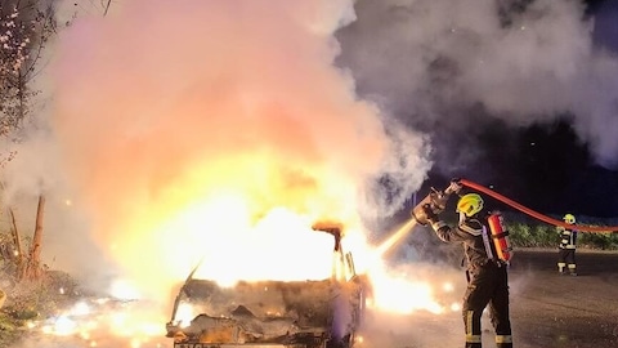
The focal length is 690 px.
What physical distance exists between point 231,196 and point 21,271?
3895 mm

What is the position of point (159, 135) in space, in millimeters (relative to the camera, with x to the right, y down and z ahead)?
(-2183, -554, 10388)

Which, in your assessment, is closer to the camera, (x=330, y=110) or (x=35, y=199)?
(x=330, y=110)

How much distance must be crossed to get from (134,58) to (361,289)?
4.96 meters

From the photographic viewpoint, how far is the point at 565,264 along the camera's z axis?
52.4 ft

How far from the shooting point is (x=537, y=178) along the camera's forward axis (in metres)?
40.3

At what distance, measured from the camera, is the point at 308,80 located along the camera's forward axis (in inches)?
401

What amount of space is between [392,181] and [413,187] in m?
1.83

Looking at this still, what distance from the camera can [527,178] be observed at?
132ft

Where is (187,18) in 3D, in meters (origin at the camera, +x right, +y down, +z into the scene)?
(-1.73, -2.22, 10.16)

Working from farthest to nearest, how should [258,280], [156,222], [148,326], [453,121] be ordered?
[453,121] > [156,222] > [148,326] > [258,280]

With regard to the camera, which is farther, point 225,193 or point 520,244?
point 520,244

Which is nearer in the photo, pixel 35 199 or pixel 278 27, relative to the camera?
pixel 278 27

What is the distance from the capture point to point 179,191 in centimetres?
1010

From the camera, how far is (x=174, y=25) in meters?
10.2

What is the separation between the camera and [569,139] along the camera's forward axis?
130ft

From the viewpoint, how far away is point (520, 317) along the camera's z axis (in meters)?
10.3

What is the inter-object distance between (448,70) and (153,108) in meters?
5.86

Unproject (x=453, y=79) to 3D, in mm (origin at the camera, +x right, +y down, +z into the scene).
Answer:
(2863, -1870, 13535)

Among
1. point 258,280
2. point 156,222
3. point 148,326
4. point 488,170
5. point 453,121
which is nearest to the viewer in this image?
point 258,280

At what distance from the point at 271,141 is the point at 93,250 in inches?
195

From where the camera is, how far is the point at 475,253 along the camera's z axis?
306 inches

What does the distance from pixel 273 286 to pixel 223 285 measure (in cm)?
52
